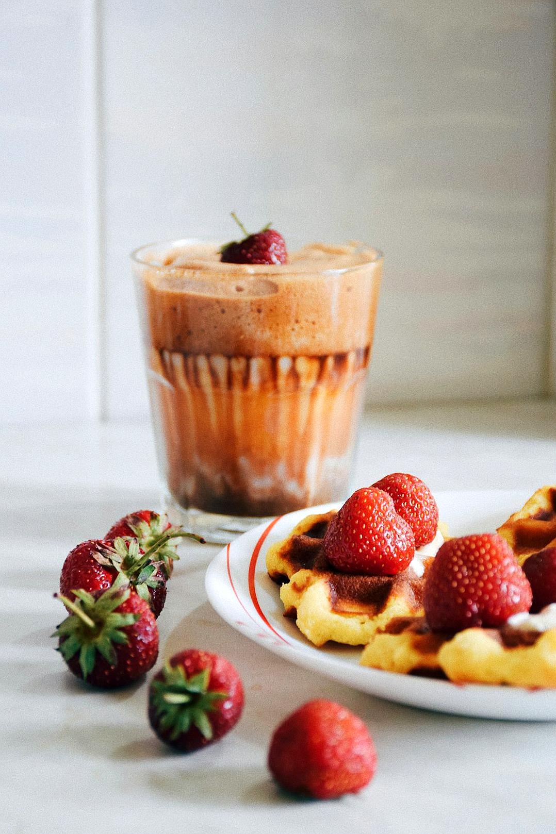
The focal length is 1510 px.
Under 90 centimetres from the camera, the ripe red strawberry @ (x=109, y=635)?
Yep.
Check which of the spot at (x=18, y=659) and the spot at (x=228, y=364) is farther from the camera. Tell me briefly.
The spot at (x=228, y=364) is farther.
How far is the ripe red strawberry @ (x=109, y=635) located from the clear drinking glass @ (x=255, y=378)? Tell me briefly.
approx 13.9 centimetres
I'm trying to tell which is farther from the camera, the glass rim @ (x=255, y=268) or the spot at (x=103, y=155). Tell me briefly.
the spot at (x=103, y=155)
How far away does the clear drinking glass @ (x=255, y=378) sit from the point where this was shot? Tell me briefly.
Roughly 51.7 centimetres.
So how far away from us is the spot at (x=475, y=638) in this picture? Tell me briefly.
Its depth is about 38.3 centimetres.
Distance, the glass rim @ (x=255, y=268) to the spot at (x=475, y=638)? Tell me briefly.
~17.3 centimetres
